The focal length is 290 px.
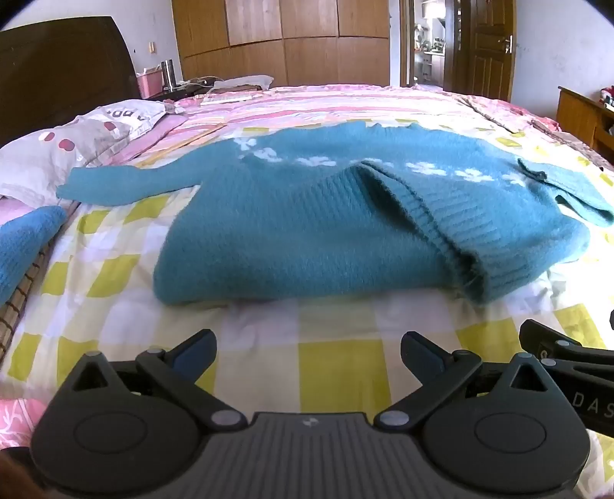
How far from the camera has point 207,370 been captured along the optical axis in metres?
0.170

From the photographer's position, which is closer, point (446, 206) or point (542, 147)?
point (446, 206)

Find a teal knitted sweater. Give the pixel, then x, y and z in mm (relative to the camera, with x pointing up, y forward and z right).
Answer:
[307,215], at (45, 251, -2)

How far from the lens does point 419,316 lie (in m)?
0.193

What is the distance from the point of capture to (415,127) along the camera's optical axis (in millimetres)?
446

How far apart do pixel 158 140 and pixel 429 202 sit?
732 mm

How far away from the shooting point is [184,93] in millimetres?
1139

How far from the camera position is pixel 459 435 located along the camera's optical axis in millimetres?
49

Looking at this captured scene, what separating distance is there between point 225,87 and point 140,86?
0.467m

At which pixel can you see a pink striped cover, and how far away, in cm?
(326, 106), 71.8 cm

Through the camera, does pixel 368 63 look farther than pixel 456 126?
Yes

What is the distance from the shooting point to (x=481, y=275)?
0.164 meters

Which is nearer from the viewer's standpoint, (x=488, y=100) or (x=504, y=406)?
(x=504, y=406)

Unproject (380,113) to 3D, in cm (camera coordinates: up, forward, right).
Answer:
(38.0, 62.8, 17.8)

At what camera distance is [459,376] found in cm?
7.4

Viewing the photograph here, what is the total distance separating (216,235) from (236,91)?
1299 mm

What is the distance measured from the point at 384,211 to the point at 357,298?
0.251 ft

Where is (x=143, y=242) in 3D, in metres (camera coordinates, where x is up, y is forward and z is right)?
(0.026, 0.272, -0.180)

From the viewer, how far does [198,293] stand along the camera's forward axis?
0.644 feet
